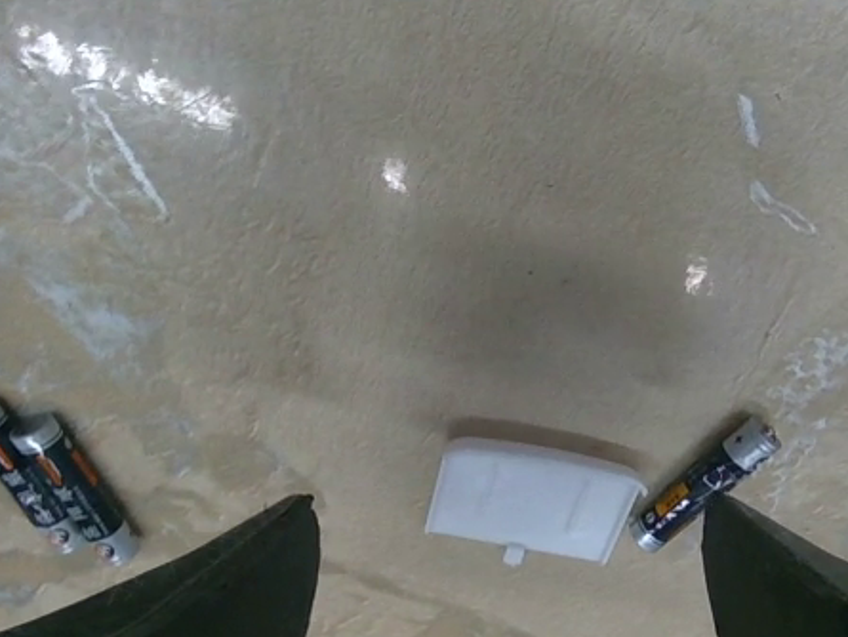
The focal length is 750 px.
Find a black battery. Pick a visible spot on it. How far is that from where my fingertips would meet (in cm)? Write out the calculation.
Where the fingertips would meet: at (509, 512), depth ~ 14.9 cm
Black battery: at (37, 437), depth ~ 16.7 cm
Forward = object depth - fingertip depth = 16.7 - 14.9 = 1.8 cm
Right of the fingertips ~ -10.6 cm
Down from the fingertips ~ -1.4 cm
Total distance = sqrt(forward**2 + right**2 + down**2) = sqrt(1.8**2 + (-10.6)**2 + (-1.4)**2) = 10.8 cm
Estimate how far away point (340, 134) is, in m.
0.136
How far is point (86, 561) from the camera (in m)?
0.201
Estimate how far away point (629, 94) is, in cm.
13.3
